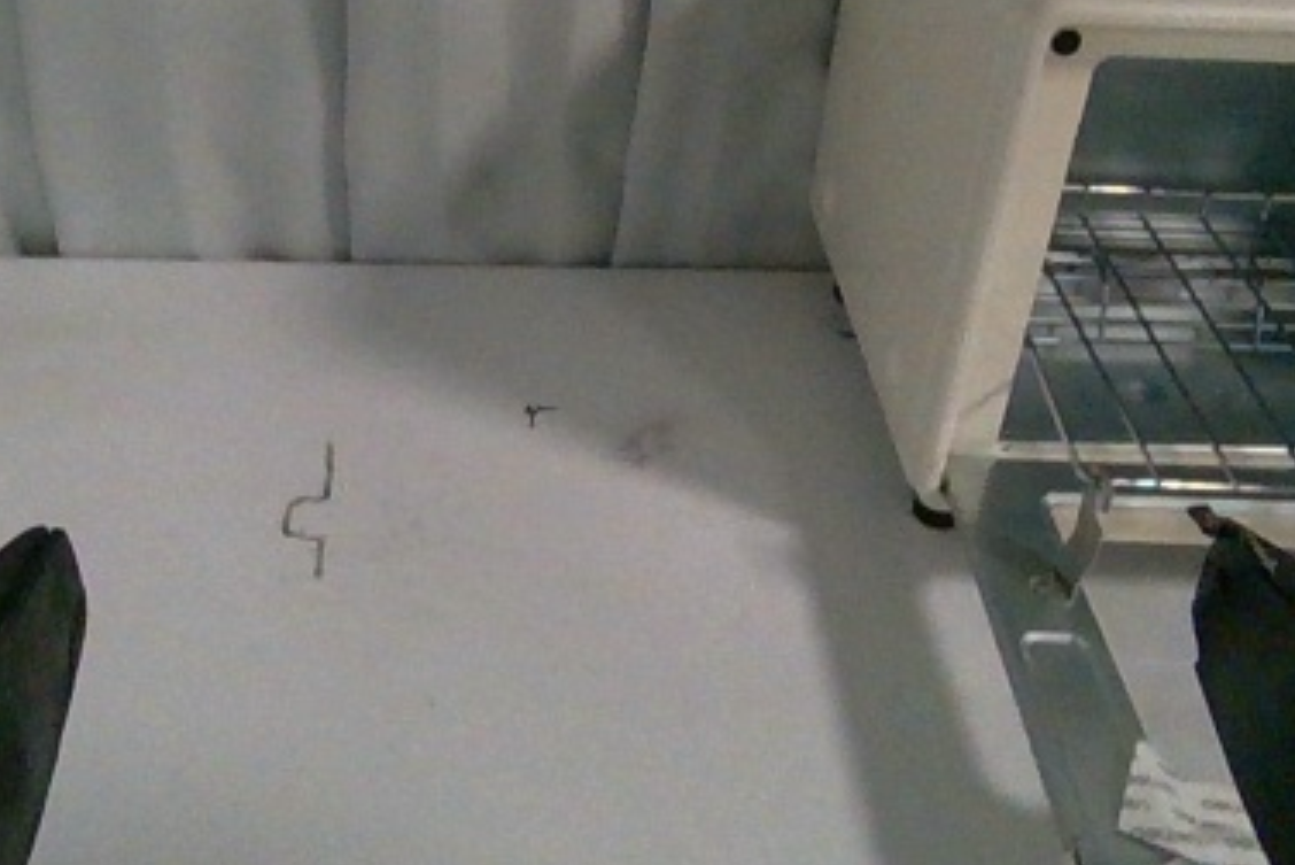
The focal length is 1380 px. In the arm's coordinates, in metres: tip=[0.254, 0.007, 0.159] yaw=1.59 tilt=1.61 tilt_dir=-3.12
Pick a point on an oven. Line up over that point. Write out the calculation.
Oven: pixel (952, 129)
Spot straight below the gripper: below the image
Error right in the image ≈ 0.142 m
Error up in the image ≈ 0.312 m
Image right, in the arm's axes = (cos(yaw), sin(yaw)) = (cos(1.59), sin(1.59)) = (-0.019, 1.000)
Image up, in the arm's axes = (-sin(yaw), cos(yaw)) = (-1.000, -0.019)
Move = error right × image right + error up × image up = 0.142 × (-0.019, 1.000) + 0.312 × (-1.000, -0.019) = (-0.315, 0.136) m
New position = tip + move = (0.254, 0.007) + (-0.315, 0.136) = (-0.061, 0.143) m
Distance to move = √((-0.315)² + 0.136²) = 0.343 m
Already lined up (within 0.02 m)? 0.343 ≥ 0.02, so no
